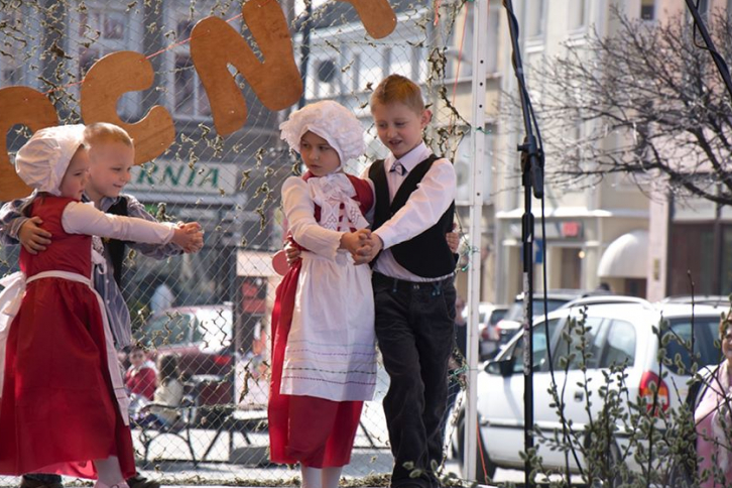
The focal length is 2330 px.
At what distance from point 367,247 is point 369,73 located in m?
5.97

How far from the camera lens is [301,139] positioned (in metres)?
8.12

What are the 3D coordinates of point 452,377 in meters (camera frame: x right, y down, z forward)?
(0.42, 0.64, 11.22)

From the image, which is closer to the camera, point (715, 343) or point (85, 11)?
point (715, 343)

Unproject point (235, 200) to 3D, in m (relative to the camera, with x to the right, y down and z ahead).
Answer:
(-0.73, -0.25, 13.03)

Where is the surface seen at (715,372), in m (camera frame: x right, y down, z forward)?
(0.94, 0.35, 6.27)

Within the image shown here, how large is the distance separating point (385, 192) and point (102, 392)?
1346 millimetres

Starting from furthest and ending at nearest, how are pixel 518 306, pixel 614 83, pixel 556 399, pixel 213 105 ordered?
pixel 518 306, pixel 614 83, pixel 213 105, pixel 556 399

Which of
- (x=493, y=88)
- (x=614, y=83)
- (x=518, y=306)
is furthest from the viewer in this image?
(x=493, y=88)

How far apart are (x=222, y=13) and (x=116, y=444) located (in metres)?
4.58

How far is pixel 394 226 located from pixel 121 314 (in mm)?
1153

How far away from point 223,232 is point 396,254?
5978mm

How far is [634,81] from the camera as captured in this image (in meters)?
25.0

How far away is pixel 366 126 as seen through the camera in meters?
13.3

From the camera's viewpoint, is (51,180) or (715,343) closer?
(715,343)

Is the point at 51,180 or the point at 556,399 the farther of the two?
the point at 51,180

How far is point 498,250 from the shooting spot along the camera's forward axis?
2532 inches

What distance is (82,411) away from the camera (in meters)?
7.55

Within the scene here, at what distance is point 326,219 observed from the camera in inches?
316

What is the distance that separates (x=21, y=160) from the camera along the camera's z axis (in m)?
7.76

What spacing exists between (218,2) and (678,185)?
1449cm

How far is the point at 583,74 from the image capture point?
2737cm

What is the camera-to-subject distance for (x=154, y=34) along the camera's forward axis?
12.2 meters
